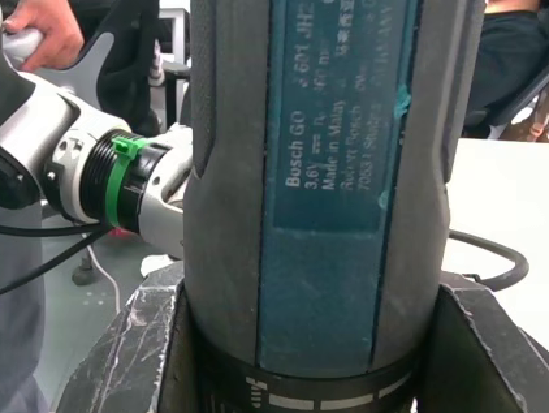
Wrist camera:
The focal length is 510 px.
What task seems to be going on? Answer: Handling a power tool
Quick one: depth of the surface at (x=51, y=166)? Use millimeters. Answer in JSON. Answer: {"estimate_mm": 284}
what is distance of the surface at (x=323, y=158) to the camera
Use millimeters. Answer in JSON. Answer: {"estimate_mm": 60}
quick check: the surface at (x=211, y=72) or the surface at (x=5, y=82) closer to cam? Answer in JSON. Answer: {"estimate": "surface at (x=211, y=72)"}
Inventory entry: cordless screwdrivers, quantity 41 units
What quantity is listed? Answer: 41 units
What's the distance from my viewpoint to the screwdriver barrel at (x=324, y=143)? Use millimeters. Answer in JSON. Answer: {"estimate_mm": 60}
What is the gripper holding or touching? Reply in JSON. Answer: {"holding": "Bosch Go cordless screwdriver"}
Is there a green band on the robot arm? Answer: Yes, there is.
